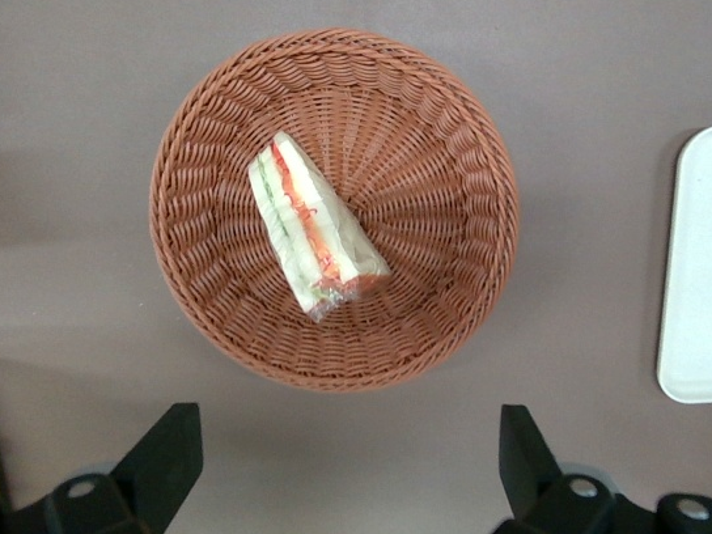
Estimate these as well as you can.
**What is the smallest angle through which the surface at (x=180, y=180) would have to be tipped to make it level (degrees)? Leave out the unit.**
61

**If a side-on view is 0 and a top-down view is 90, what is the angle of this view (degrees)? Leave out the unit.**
72

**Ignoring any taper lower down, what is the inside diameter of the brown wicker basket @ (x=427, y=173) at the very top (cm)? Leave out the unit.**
27

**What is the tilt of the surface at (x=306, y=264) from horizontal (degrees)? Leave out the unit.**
46

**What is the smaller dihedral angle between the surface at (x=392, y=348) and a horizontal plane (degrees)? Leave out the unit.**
60

